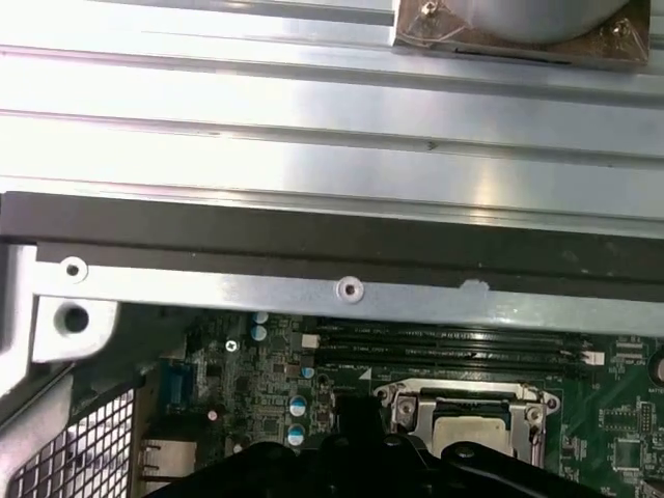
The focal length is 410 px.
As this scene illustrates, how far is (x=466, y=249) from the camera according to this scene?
0.07m

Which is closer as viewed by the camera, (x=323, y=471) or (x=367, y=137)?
(x=323, y=471)

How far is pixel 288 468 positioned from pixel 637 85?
306 millimetres

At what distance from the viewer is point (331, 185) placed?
25.2cm

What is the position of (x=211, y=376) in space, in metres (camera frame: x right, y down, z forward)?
(-0.063, 0.065, 0.218)

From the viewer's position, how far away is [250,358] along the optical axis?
0.22 m

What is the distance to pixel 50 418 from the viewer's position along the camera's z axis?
0.09 meters

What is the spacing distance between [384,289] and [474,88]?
22.8cm

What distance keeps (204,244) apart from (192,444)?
0.15 m

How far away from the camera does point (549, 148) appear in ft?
0.84

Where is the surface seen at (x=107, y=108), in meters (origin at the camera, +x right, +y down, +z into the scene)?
(-0.133, -0.087, 0.244)

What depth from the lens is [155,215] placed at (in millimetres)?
75

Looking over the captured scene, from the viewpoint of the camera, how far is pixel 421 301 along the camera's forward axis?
76mm

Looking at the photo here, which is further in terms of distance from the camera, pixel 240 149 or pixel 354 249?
pixel 240 149

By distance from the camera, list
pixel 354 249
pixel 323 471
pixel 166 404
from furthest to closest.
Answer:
1. pixel 166 404
2. pixel 323 471
3. pixel 354 249

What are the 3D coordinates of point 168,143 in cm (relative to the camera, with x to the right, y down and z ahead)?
(-9.7, -6.6, 24.7)

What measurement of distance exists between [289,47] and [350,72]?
40 millimetres

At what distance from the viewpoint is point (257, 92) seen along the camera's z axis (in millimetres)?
251

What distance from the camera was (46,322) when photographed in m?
0.07

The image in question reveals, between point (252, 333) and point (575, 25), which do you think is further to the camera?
point (575, 25)

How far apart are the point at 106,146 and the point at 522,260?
248mm

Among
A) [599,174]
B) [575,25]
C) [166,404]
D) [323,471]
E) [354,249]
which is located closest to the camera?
[354,249]

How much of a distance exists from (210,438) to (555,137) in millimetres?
269
